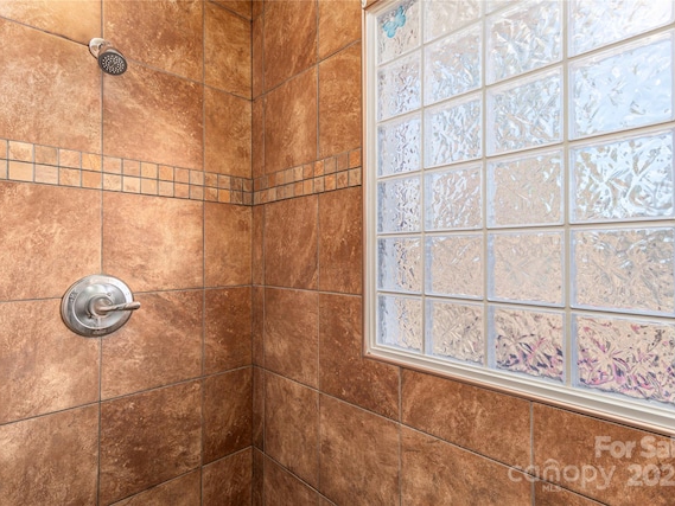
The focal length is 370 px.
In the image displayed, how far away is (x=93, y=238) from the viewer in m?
1.19

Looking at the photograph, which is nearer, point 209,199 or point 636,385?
point 636,385

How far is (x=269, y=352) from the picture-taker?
58.9 inches

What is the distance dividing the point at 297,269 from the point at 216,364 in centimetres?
51

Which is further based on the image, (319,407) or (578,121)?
(319,407)

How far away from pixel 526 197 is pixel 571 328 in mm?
296

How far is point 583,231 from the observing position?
76 centimetres

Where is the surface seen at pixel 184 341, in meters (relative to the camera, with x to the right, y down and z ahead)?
(-0.57, 0.33, 1.39)

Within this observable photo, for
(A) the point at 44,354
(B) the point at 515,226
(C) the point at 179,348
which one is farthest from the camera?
(C) the point at 179,348

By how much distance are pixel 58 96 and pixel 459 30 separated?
117cm

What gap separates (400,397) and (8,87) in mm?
1410

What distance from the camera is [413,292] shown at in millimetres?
1060

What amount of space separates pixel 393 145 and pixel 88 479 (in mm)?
1410

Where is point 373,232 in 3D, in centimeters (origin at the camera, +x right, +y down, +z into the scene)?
(11, -6, 113)

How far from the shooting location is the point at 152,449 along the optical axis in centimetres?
131

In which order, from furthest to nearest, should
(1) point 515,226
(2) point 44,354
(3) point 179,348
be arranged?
1. (3) point 179,348
2. (2) point 44,354
3. (1) point 515,226

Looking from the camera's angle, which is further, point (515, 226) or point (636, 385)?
point (515, 226)

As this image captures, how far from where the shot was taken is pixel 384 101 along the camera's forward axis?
3.71 ft

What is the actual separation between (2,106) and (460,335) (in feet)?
4.61

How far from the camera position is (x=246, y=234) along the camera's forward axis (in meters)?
1.57

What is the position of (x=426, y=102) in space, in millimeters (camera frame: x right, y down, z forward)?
(244, -413, 1022)

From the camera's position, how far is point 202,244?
1.44 m

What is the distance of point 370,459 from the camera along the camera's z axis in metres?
1.12
